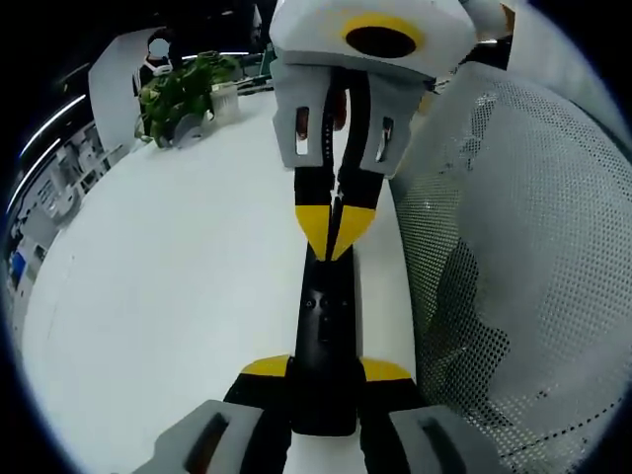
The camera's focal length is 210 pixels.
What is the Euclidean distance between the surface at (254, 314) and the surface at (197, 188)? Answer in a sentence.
The distance separating the surface at (254, 314) and the surface at (197, 188) is roughly 23.6cm.
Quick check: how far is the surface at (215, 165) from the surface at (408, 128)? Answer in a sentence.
The straight-line distance between the surface at (215, 165) and the surface at (408, 128) is 32.9cm.
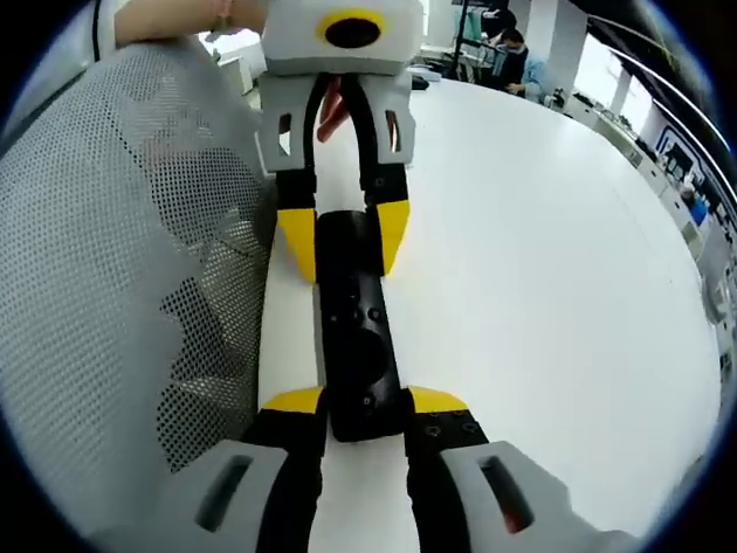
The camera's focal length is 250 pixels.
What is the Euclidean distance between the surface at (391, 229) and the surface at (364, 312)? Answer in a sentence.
The distance separating the surface at (391, 229) and the surface at (364, 312) is roughly 5.2cm.
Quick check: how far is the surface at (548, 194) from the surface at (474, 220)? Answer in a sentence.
The straight-line distance between the surface at (548, 194) and the surface at (474, 220) is 14.4cm.
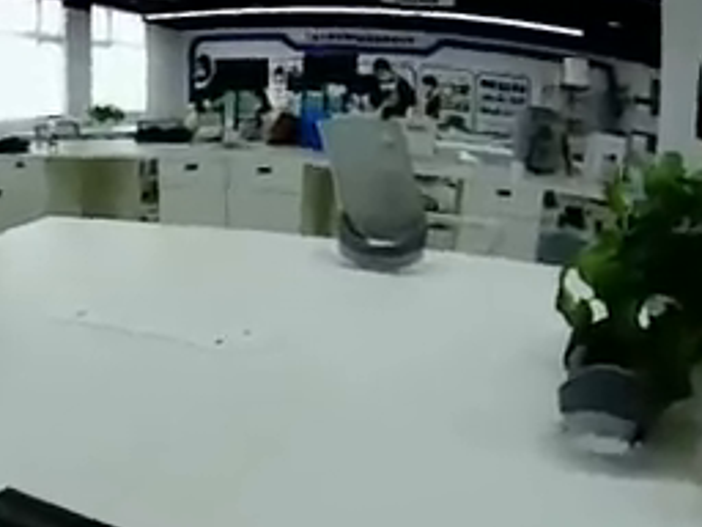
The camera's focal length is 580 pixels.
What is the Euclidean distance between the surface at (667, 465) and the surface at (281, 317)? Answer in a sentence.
The distance separating the surface at (667, 465) and the surface at (281, 317) is roughly 51.6cm.
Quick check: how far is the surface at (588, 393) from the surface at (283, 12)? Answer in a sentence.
The straight-line distance between the surface at (588, 393) and the surface at (283, 12) is 548.3cm.
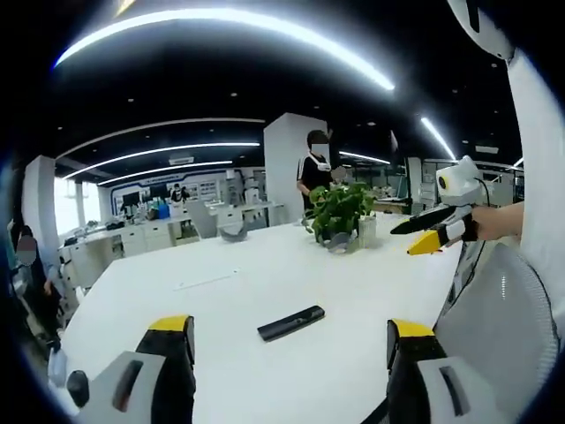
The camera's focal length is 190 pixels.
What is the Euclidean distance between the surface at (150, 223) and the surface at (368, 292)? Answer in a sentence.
The distance separating the surface at (150, 223) and the surface at (368, 292) is roughly 288.9cm.
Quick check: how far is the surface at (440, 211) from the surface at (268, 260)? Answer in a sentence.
The straight-line distance between the surface at (440, 211) and the surface at (268, 260) is 62.4cm.
